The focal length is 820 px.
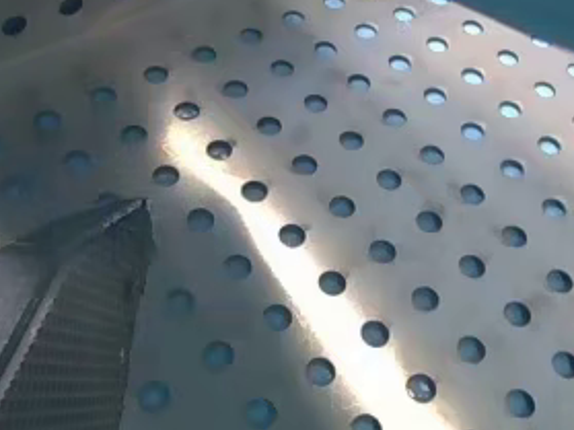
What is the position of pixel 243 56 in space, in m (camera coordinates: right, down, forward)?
(-0.012, -0.046, 0.232)

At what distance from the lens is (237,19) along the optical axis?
0.788ft

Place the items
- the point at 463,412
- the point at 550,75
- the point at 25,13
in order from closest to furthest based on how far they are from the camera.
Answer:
the point at 463,412, the point at 25,13, the point at 550,75

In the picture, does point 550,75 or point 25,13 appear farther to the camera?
point 550,75

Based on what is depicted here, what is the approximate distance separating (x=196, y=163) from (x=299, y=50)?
52mm

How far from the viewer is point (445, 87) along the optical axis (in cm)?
23.5

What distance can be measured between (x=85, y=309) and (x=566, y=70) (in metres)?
0.20

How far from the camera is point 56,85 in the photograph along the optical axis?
0.22 m

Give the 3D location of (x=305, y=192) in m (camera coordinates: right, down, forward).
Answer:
(0.005, -0.006, 0.207)

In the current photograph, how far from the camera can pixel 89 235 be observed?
0.09 metres

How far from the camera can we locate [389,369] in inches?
7.16

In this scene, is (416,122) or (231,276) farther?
(416,122)

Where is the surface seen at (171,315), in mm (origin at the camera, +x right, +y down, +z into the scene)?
(-25, 22, 183)

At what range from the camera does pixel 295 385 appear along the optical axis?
0.581 feet

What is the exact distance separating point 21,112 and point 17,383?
0.15 metres

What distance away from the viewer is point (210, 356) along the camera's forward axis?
179 mm

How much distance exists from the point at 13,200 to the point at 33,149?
16 millimetres

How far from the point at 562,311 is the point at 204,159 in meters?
0.10

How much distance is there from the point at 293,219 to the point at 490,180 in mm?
56

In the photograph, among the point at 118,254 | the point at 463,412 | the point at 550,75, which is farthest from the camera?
the point at 550,75

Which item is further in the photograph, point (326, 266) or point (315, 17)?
point (315, 17)

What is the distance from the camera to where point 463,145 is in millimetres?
223

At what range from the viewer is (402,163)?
0.22 meters
